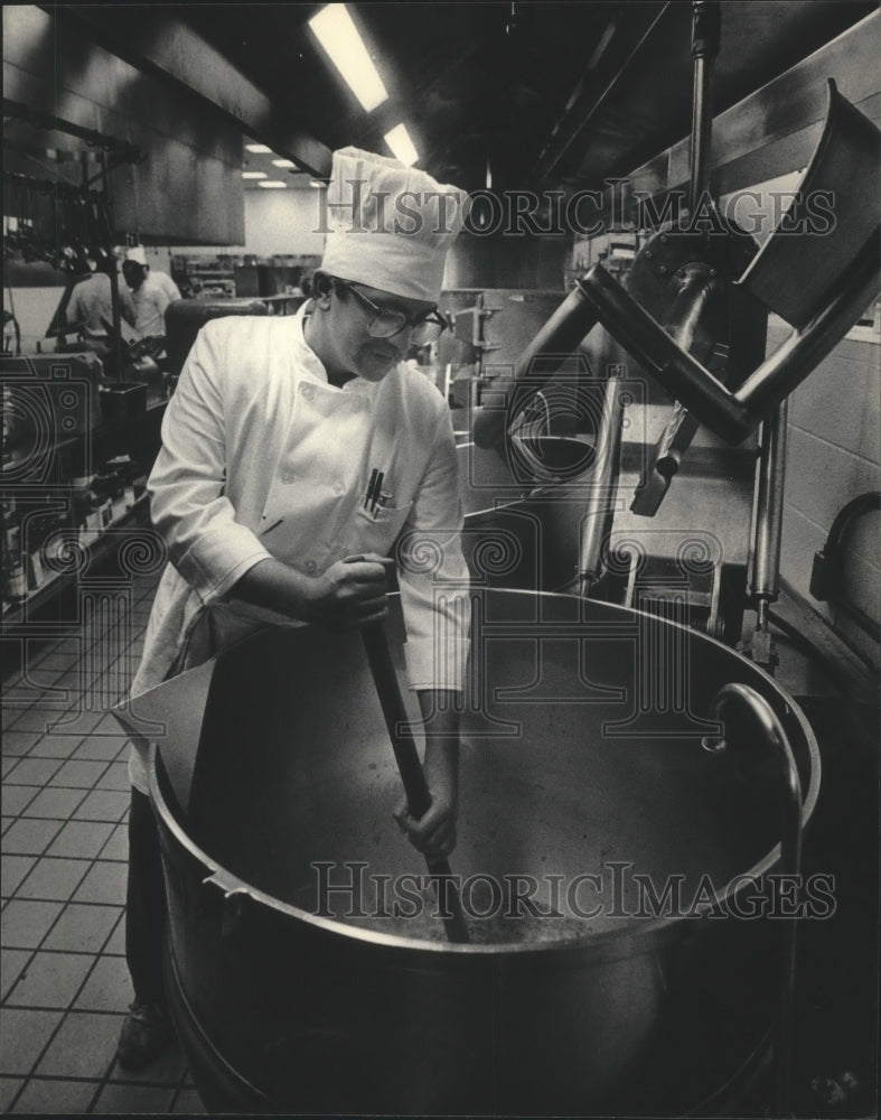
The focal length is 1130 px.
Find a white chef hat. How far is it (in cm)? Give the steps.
Location: (390, 224)
Edges: (336, 151), (439, 295)
Span in pixels = sqrt((439 - 336)^2 + (295 - 151)^2) = 177 px
True span ≈ 30.3 cm
Distance = focal length * true span / span in pixels = 1130 * 30.3 / 177 = 193.4 cm
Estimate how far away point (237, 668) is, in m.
2.123
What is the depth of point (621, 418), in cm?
238.4
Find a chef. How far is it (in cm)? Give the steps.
Location: (314, 497)
Edges: (146, 1062), (394, 161)
Span in pixels = sqrt((394 - 146)^2 + (1062 - 161)^2) = 935 px
True span ≈ 170.5 cm
Distance = focal length * true span / span in pixels = 1130 * 170.5 / 935 = 206.1 cm
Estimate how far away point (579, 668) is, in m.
2.405
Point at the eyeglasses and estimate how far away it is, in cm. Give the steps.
Location: (397, 319)
Edges: (334, 286), (439, 336)
Span in pixels = sqrt((439 - 334)^2 + (336 - 286)^2) = 116 px
True span ≈ 19.9 cm
Distance = focal length * true span / span in pixels = 1130 * 19.9 / 116 = 193.9 cm
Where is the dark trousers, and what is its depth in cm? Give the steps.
Location: (146, 905)
Edges: (141, 793), (148, 1001)
Span in pixels = sqrt((148 - 141)^2 + (1001 - 793)^2) = 208 px
True span ≈ 43.4 cm
Distance = focal length * true span / span in pixels = 1130 * 43.4 / 208 = 235.8 cm
